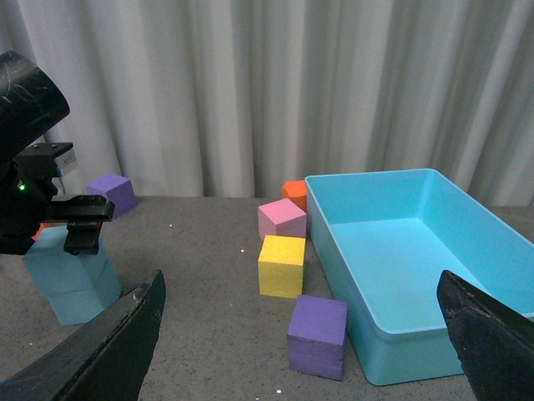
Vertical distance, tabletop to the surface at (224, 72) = 253 mm.
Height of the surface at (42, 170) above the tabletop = 219 mm.
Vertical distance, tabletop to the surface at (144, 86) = 232 mm.
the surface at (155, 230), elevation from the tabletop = 0 mm.
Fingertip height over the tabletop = 277 mm.
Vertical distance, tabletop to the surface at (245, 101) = 200 mm.
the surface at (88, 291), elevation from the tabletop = 59 mm.
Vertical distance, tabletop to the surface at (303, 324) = 60 mm.
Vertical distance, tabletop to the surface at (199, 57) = 274 mm.
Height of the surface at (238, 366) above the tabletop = 0 mm.
